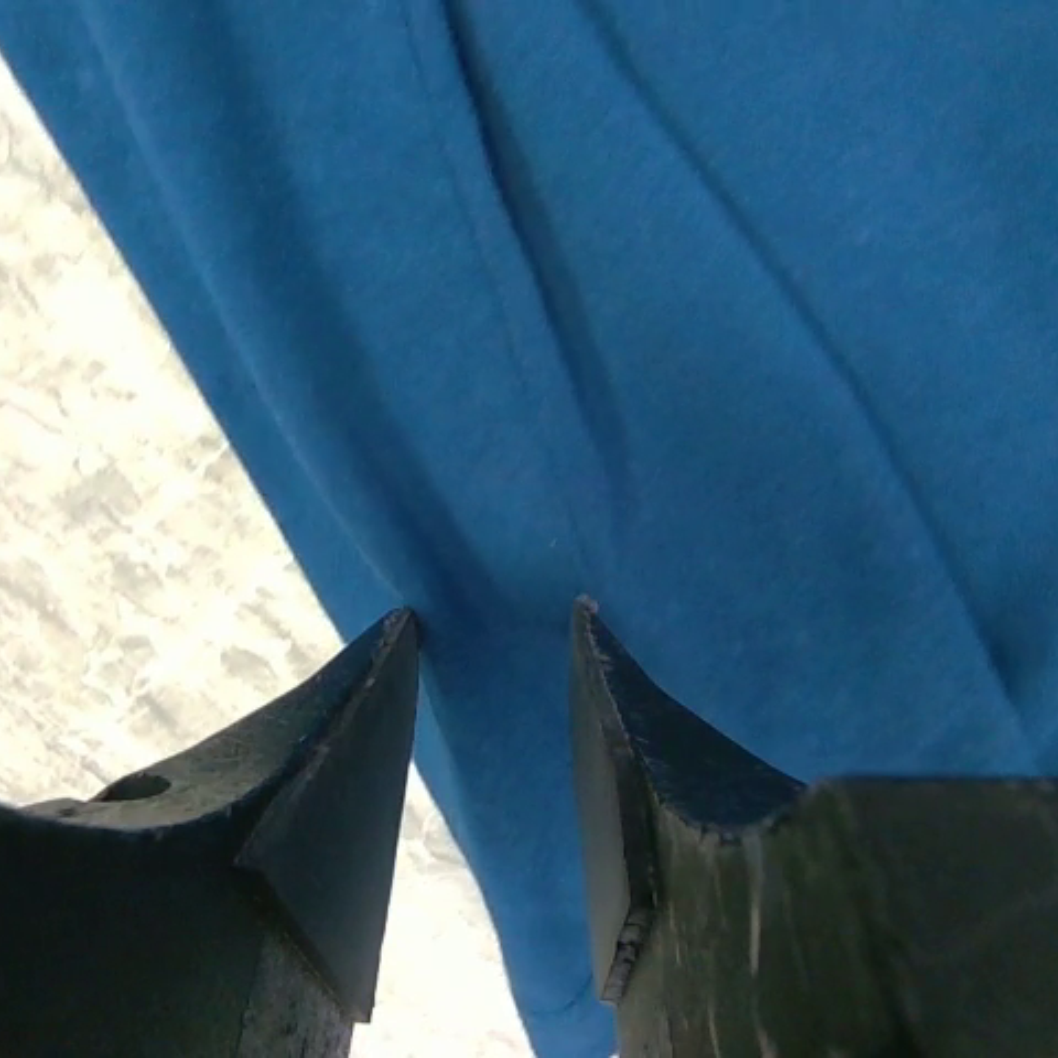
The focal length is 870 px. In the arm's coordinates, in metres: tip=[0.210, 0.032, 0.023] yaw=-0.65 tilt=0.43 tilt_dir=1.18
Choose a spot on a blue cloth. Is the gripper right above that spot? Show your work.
Blue cloth: pixel (774, 329)
Spot straight below the gripper: (496, 606)
Offset right in the image ≈ 0.043 m
Offset up in the image ≈ 0.050 m
Image right, in the arm's axes = (cos(yaw), sin(yaw)) = (cos(-0.65), sin(-0.65)) = (0.796, -0.605)
Image up, in the arm's axes = (-sin(yaw), cos(yaw)) = (0.605, 0.796)
Move = offset right × image right + offset up × image up = 0.043 × (0.796, -0.605) + 0.050 × (0.605, 0.796) = (0.064, 0.014) m
New position = tip + move = (0.210, 0.032) + (0.064, 0.014) = (0.274, 0.046) m
Distance to move = √(0.064² + 0.014²) = 0.066 m
Lined up (within 0.02 m)? 0.066 ≥ 0.02, so no
